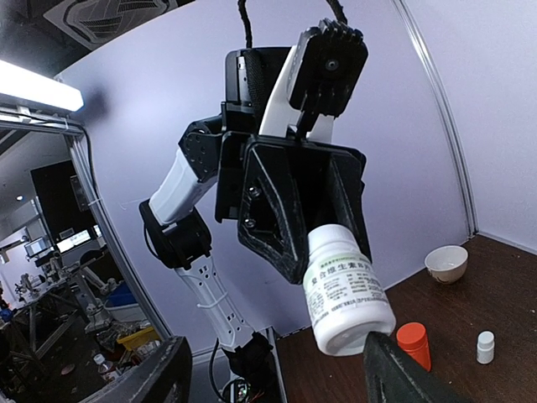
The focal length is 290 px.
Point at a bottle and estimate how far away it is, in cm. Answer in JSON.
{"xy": [349, 306], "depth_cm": 8.6}
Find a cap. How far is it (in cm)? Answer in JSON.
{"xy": [411, 333], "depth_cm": 40.4}
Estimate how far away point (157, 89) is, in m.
0.644
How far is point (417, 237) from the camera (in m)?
0.780
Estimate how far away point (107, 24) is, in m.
1.839
